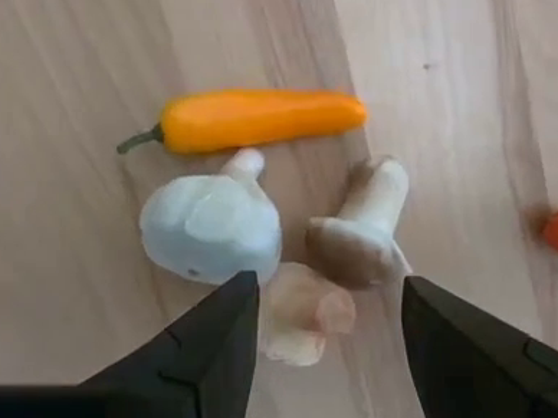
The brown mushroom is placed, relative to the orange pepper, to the right in this shot.
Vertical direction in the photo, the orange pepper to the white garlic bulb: down.
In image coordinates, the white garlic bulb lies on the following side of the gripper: left.
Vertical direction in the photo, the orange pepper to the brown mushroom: down.
